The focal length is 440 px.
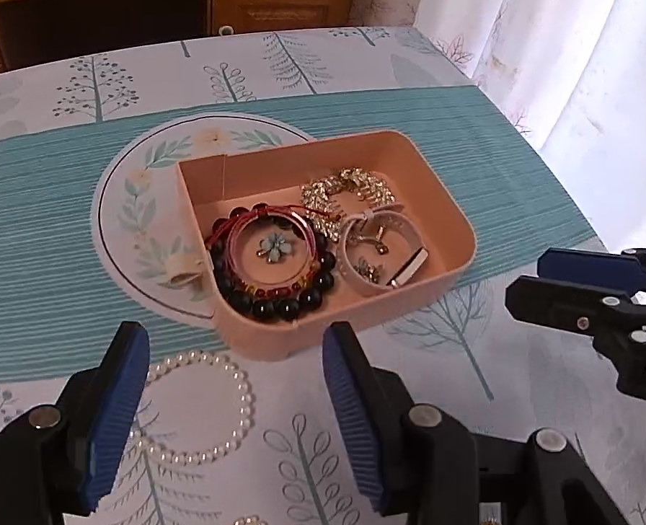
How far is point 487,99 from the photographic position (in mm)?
476

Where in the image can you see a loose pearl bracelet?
[202,409]

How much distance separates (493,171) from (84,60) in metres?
0.437

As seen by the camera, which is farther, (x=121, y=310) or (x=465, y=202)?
(x=465, y=202)

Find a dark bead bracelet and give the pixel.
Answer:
(275, 294)

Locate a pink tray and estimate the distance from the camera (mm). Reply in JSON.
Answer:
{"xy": [455, 218], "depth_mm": 304}

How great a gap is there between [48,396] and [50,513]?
208mm

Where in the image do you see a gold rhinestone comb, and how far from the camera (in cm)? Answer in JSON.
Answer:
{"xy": [347, 197], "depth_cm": 34.5}

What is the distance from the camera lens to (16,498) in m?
0.050

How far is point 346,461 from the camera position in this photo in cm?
24.0

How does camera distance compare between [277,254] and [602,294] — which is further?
[277,254]

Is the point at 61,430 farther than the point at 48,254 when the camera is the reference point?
No

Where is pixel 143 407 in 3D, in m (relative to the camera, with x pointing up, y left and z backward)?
(-0.086, 0.099, -0.231)

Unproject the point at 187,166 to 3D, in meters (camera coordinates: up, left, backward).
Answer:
(0.062, 0.088, -0.276)

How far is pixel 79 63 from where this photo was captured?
15.09 inches

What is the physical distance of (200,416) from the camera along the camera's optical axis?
0.774 ft

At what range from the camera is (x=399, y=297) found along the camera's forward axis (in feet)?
0.855

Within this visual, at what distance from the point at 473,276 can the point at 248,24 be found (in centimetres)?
83.6

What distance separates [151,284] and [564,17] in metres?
0.592

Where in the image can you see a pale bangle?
[375, 254]

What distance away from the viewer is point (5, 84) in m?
0.349

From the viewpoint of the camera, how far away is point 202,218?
30.5 cm
